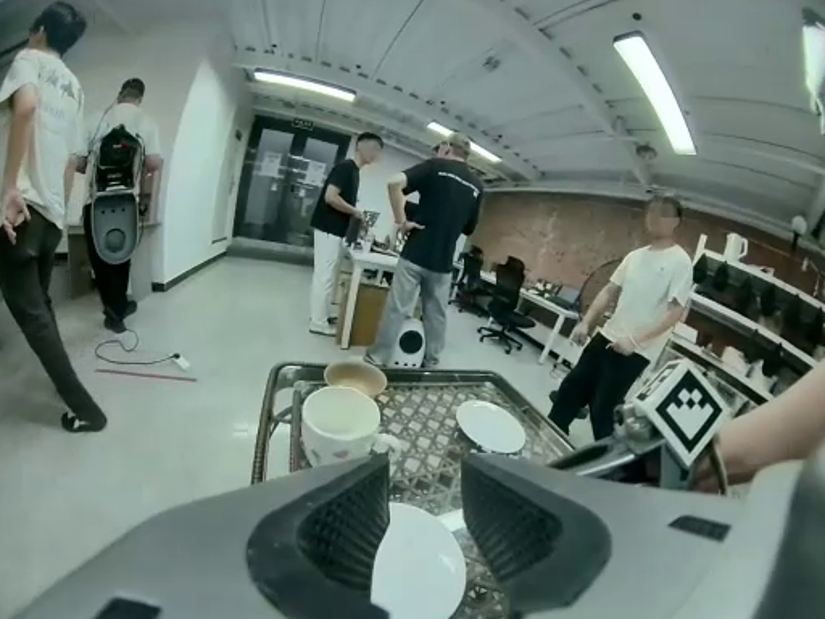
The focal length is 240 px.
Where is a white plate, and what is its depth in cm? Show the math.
Pixel: (484, 423)
Edges: (458, 411), (525, 444)
Span in pixels = √((525 - 458)² + (444 - 411)²) = 75 px
Real span ≈ 15.5 cm
Depth = focal length · real span / span in pixels = 240 · 15.5 / 75 = 49.6 cm
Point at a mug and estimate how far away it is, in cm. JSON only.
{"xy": [340, 421], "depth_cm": 34.3}
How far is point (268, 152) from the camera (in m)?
3.528
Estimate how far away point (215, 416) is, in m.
0.980
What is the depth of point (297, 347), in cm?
178.5
